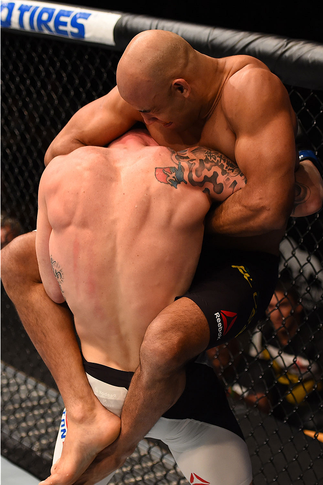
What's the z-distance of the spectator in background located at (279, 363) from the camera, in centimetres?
318.4 cm

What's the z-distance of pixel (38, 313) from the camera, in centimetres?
198.1 cm

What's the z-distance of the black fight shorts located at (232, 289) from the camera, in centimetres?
180.2 cm

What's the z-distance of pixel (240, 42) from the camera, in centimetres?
205.4 cm

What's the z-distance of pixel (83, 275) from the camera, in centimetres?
179.8 cm

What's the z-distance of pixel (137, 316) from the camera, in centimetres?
179.9 cm

